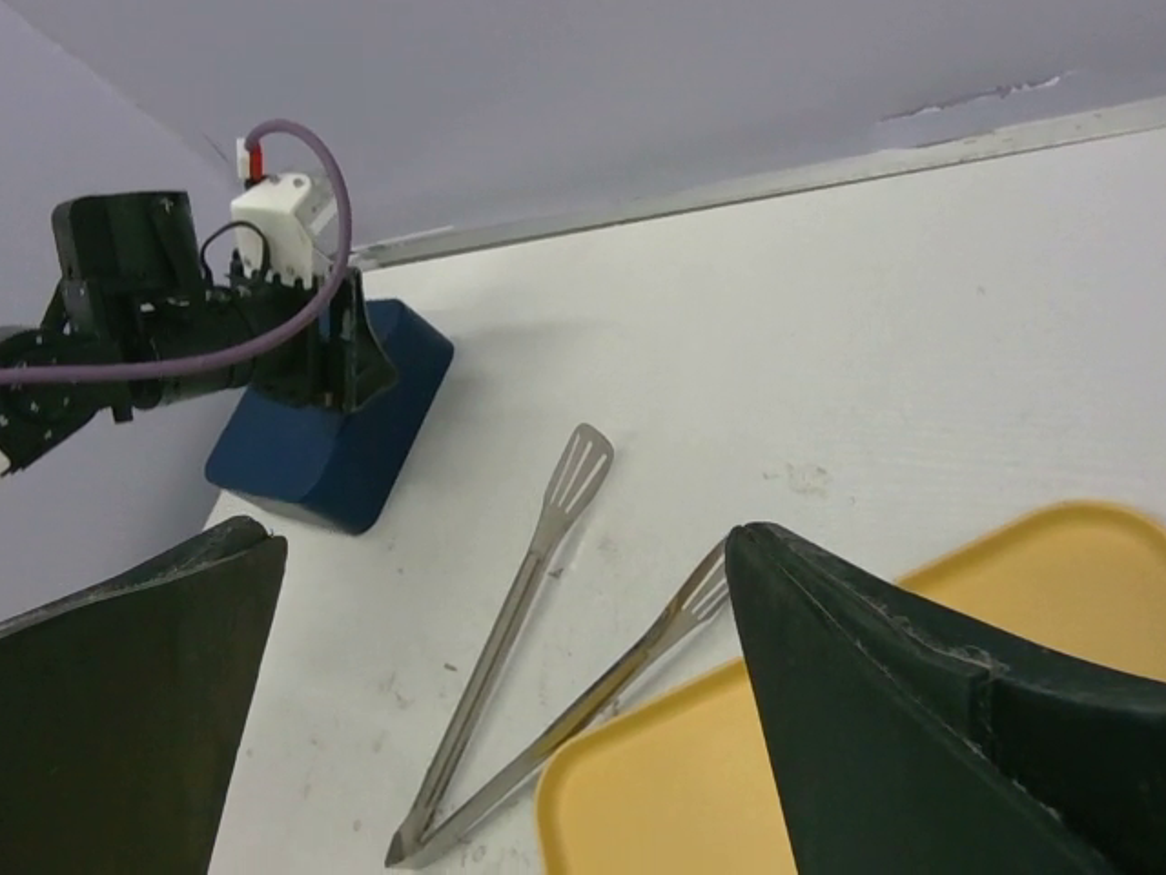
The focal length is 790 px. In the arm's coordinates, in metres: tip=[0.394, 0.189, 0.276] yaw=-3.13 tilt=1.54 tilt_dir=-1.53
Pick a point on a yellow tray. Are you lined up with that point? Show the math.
Yellow tray: pixel (1077, 578)
Where the gripper would land if lowered straight down: (896, 802)
Offset right in the image ≈ 0.093 m
Offset up in the image ≈ 0.071 m
Image right, in the arm's axes = (cos(yaw), sin(yaw)) = (cos(-3.13), sin(-3.13)) = (-1.000, -0.012)
Image up, in the arm's axes = (-sin(yaw), cos(yaw)) = (0.012, -1.000)
Move = offset right × image right + offset up × image up = 0.093 × (-1.000, -0.012) + 0.071 × (0.012, -1.000) = (-0.092, -0.072) m
New position = tip + move = (0.394, 0.189) + (-0.092, -0.072) = (0.302, 0.117) m
Length of the move = √((-0.092)² + (-0.072)²) = 0.117 m
Lined up (within 0.02 m)? 0.117 ≥ 0.02, so no
